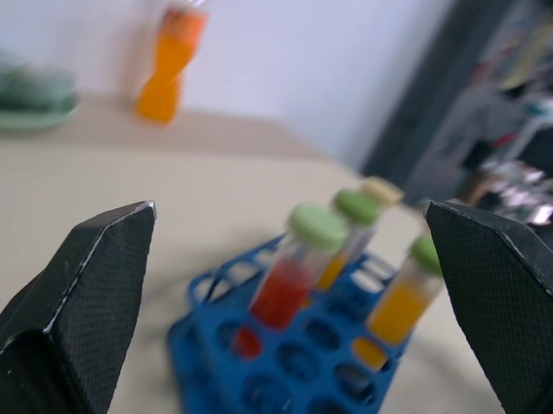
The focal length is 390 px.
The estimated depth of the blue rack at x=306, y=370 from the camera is 22.0 cm.
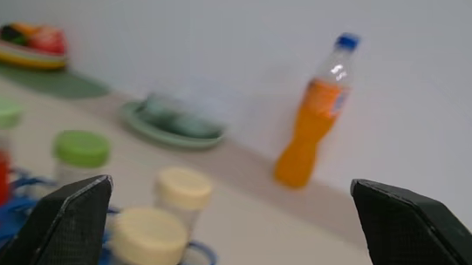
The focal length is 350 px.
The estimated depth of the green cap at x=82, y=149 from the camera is 20.7 cm.
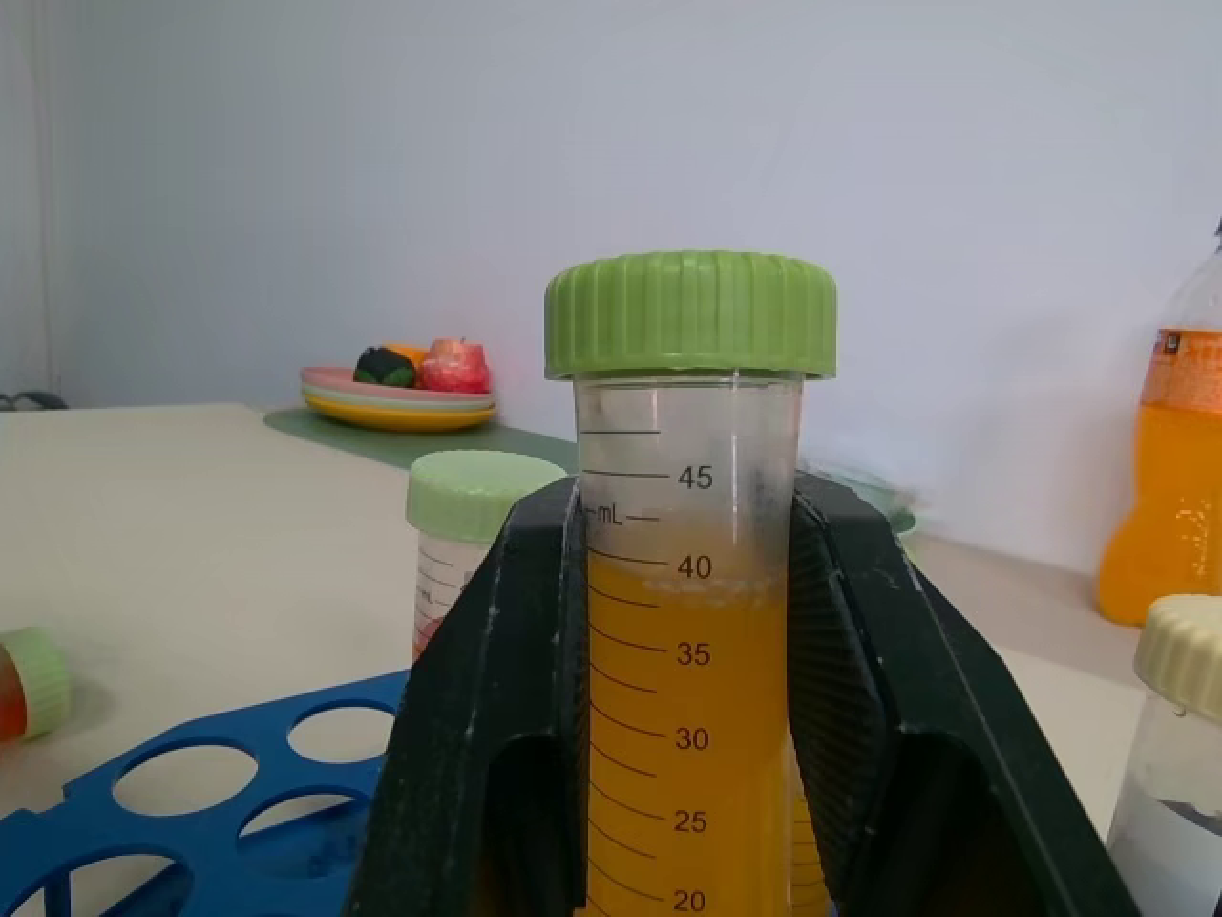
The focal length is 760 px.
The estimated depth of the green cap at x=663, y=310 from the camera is 7.7 cm.
